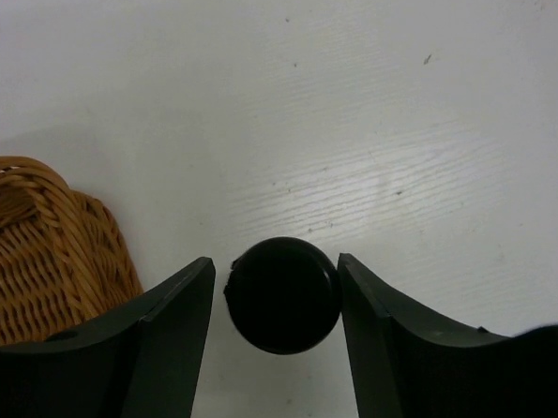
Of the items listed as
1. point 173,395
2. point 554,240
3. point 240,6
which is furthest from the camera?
point 240,6

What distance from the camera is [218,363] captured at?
0.23 meters

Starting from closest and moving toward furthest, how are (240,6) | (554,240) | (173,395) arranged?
(173,395) → (554,240) → (240,6)

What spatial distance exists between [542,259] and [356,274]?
6.93 inches

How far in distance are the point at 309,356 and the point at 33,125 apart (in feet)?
0.79

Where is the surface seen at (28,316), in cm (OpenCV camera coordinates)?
(-15.6, 6.7, 23.0)

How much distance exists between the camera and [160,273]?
9.33 inches

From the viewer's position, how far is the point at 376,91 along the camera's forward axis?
0.788ft

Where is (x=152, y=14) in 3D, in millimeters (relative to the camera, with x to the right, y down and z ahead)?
(-87, -134, 256)

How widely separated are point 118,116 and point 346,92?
0.15 meters

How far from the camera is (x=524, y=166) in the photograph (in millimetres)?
229

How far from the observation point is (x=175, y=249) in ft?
0.78

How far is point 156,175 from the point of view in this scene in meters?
0.24

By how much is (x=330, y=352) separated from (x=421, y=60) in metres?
0.20

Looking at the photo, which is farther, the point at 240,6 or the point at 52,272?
the point at 240,6

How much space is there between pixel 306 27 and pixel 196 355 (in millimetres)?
217

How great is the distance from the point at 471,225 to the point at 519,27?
136 mm

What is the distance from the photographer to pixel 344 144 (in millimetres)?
238

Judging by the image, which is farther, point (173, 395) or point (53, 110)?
point (53, 110)

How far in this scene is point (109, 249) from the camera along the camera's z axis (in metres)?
0.22

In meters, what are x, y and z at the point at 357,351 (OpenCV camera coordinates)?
(0.023, 0.042, 0.108)

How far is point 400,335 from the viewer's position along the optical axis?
0.07 metres
